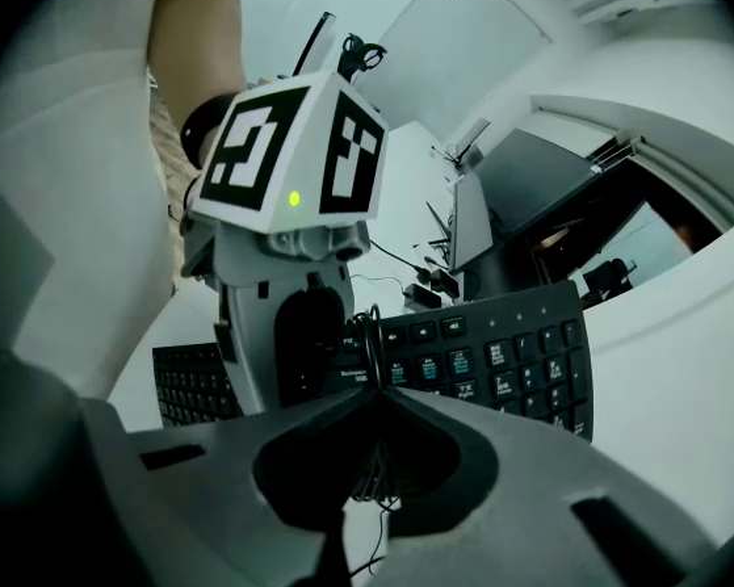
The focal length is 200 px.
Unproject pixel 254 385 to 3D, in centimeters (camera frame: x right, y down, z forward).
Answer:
(-6.9, 5.6, 10.7)

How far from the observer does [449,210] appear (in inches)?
34.80

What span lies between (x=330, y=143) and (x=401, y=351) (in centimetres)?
12.8

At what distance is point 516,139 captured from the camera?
0.469m

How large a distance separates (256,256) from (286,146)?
0.063 metres

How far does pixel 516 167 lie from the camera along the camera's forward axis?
15.49 inches

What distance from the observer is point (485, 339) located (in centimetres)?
11.5

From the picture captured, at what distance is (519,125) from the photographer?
1229 millimetres

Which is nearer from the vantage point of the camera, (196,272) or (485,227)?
(196,272)

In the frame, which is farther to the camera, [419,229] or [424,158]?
[424,158]

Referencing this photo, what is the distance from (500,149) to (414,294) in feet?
2.303

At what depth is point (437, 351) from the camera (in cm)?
12.1

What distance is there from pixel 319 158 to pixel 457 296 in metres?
0.498

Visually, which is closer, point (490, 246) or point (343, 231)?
point (343, 231)

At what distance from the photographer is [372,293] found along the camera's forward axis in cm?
44.1

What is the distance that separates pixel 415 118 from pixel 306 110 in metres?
2.470

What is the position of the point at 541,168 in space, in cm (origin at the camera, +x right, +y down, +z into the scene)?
(37.8, -27.4, 29.5)

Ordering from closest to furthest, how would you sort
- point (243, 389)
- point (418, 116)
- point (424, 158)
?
point (243, 389)
point (424, 158)
point (418, 116)

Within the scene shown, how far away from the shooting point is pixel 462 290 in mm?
522

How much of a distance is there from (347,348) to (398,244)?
481 mm

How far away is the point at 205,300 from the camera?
27.4 centimetres

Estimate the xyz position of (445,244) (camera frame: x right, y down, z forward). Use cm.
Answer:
(28.9, -17.9, 68.2)

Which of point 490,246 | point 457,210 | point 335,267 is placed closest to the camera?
point 335,267
